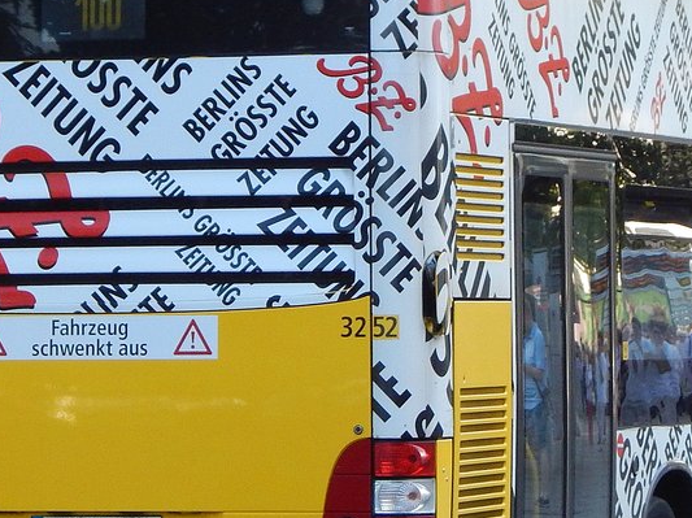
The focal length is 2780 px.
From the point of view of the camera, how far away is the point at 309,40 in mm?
9813

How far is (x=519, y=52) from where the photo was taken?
10477 mm

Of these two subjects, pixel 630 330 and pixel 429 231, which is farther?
pixel 630 330

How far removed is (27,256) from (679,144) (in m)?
3.33

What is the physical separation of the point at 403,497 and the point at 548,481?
1112 mm

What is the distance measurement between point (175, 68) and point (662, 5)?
2.81 m

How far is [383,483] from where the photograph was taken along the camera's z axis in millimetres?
9647

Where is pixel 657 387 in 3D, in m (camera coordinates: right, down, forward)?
(1.32, 0.55, 11.77)

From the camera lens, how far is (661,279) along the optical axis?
11.9 meters

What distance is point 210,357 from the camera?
9.84m

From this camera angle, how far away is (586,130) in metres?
11.1

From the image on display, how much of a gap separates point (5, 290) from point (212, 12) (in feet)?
4.11

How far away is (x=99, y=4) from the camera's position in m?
10.1

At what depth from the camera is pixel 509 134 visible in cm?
1037

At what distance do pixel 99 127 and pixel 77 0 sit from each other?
1.60 ft

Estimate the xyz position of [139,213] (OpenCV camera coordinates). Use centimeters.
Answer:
(-74, -16, 996)

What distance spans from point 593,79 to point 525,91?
0.76 meters

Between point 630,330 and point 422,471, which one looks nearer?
point 422,471

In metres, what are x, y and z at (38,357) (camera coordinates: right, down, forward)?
(-1.10, 0.35, 10.03)

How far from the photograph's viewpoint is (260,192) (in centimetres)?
984
